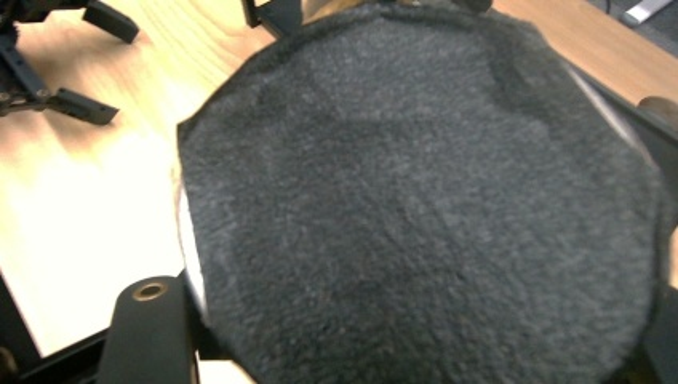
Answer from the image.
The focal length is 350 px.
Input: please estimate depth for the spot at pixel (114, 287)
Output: 9.6 inches
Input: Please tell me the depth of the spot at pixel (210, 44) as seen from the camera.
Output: 13.7 inches
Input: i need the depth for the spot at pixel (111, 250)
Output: 10.0 inches
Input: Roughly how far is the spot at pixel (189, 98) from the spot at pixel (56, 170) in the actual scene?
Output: 4.7 inches
